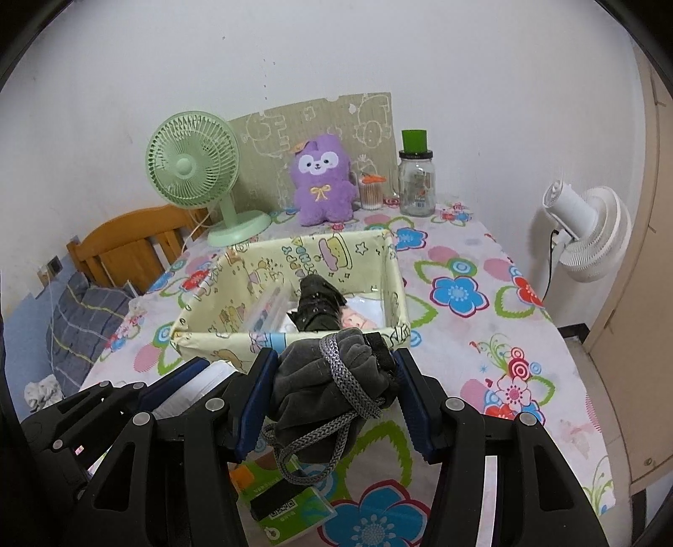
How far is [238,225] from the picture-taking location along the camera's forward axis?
0.59m

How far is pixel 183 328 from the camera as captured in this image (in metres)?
0.20

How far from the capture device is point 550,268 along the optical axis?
0.54 meters

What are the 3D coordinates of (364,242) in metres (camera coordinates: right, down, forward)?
(0.030, -0.034, 0.283)

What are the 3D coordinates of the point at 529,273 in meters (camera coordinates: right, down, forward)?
(0.680, -0.011, 0.732)

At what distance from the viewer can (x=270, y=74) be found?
48.7 centimetres

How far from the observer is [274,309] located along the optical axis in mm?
270

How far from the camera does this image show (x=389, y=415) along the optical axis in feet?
0.66

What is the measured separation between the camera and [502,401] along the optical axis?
184mm

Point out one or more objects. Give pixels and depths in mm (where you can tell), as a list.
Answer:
- grey drawstring pouch (327, 387): 92 mm
- bin (294, 337)

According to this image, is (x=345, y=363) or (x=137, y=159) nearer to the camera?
(x=345, y=363)

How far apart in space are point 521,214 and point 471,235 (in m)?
0.38

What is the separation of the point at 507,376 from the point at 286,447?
227 millimetres

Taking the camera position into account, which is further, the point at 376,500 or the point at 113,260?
the point at 113,260

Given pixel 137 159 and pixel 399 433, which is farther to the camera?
pixel 137 159

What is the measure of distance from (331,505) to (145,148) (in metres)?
0.94

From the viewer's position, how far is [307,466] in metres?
0.17

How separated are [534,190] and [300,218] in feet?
2.22
